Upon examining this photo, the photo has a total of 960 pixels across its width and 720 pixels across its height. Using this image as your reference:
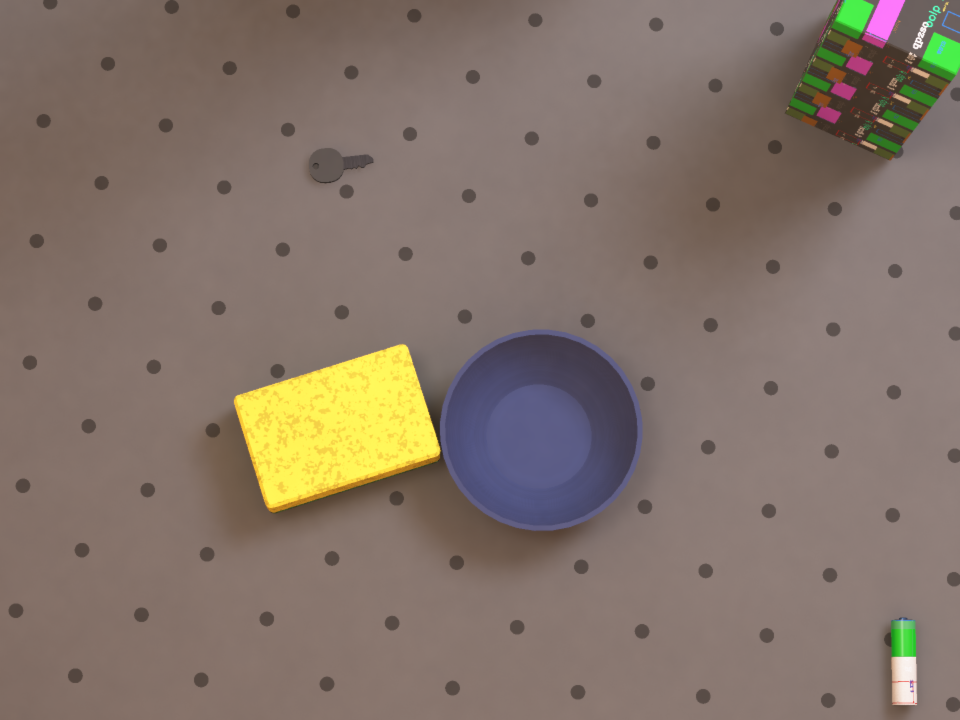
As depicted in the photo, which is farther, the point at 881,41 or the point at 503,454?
the point at 503,454

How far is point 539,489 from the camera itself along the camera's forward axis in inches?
64.57

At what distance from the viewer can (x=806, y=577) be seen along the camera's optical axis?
1.64 meters

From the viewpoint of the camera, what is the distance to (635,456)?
5.285 ft

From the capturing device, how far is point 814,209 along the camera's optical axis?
1.67 meters

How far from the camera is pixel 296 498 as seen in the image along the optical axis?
1605mm

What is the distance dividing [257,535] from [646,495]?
0.762 feet

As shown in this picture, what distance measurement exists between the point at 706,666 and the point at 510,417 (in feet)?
0.61

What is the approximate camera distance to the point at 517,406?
1648mm

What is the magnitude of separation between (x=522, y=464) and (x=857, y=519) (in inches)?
7.96

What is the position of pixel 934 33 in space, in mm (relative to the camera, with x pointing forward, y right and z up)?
(1472, 242, 174)

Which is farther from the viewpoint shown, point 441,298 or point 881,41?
point 441,298

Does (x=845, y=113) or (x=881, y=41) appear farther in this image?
(x=845, y=113)

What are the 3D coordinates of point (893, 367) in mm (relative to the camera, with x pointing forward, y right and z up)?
(1660, 248, -4)

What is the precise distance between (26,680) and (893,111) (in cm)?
60.3

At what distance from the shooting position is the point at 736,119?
66.15 inches

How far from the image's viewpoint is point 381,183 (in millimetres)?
1670
